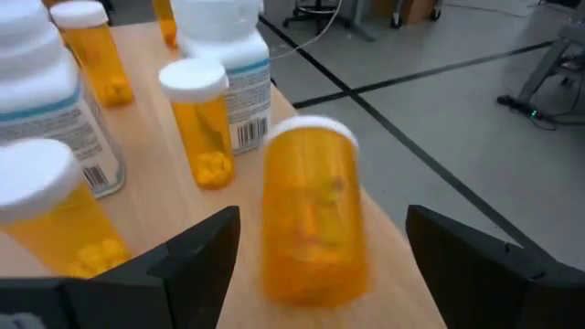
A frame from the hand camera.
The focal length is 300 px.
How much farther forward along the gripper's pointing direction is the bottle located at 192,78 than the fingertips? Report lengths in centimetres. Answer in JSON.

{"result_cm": 2.7}

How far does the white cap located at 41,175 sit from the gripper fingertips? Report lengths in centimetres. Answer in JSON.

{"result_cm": 8.6}

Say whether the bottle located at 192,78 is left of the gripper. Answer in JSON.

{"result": true}

